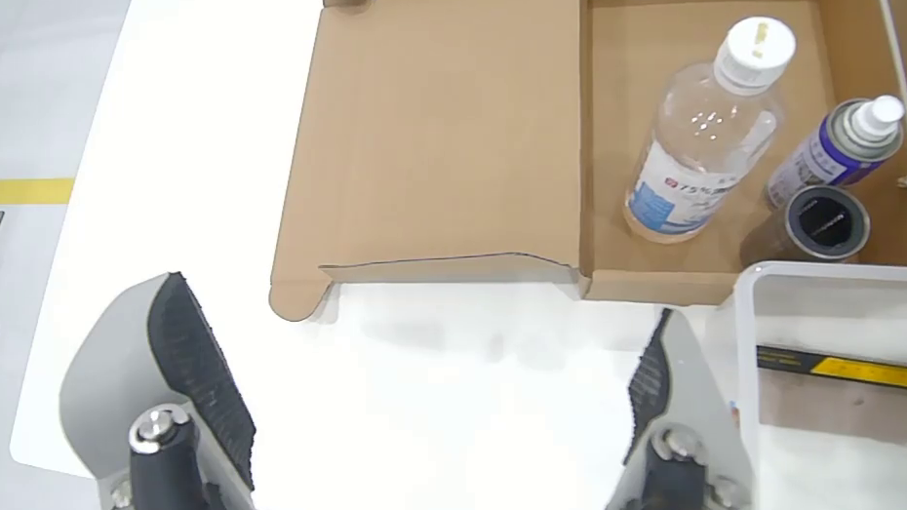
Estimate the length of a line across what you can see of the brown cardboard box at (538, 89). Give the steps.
Real size ≈ 48.9 cm
Opposite edges: (305, 99), (895, 75)
Apparent size = sqrt((895 - 305)^2 + (99 - 75)^2) = 590 px
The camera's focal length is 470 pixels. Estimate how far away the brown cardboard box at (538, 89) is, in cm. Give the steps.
Distance = focal length * real size / apparent size = 470 * 48.9 / 590 = 39.0 cm
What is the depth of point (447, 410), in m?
0.376
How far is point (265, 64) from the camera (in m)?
0.496
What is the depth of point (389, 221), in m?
0.394
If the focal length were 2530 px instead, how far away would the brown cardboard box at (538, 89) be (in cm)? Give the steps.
Distance = focal length * real size / apparent size = 2530 * 48.9 / 590 = 209.7 cm
